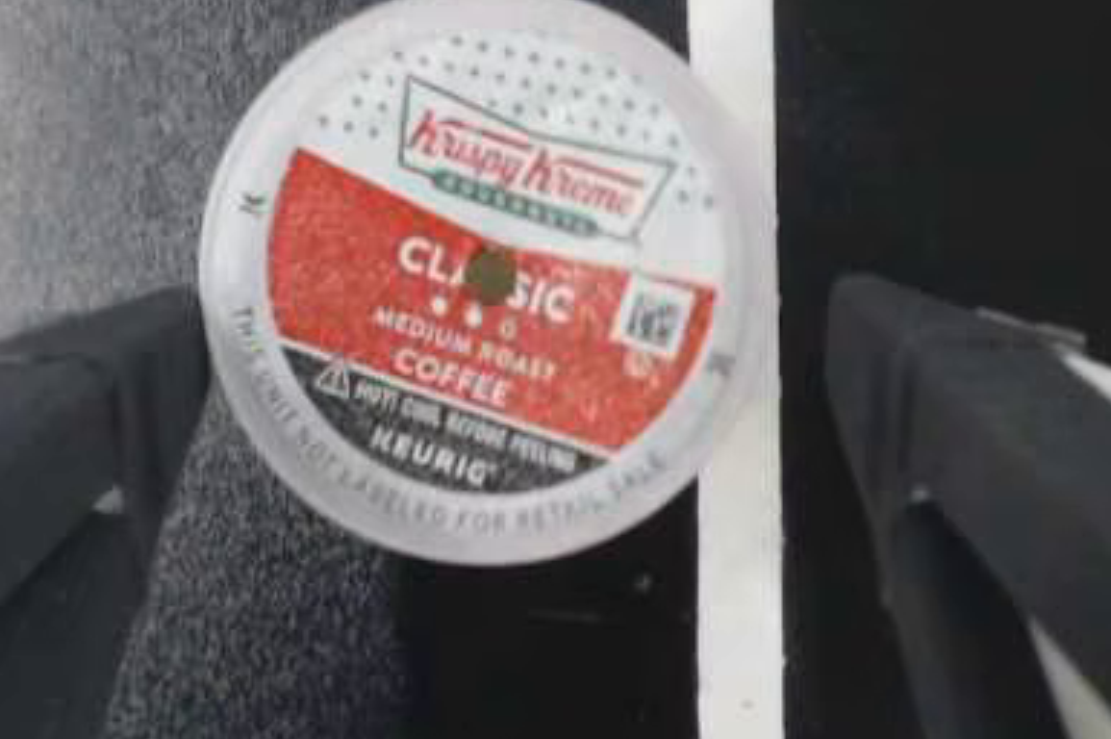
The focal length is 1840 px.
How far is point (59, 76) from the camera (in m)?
0.200
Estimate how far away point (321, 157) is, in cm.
16.3
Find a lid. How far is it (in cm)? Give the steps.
Position in the image: (486, 241)
Edge pixels: (200, 275), (760, 275)
Size in the image = 760 − 200 = 560 px
True size ≈ 4.9 cm
Distance from the camera = focal length × true size ÷ size in the image = 1840 × 4.9 ÷ 560 = 16.1 cm
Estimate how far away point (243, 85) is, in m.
0.199
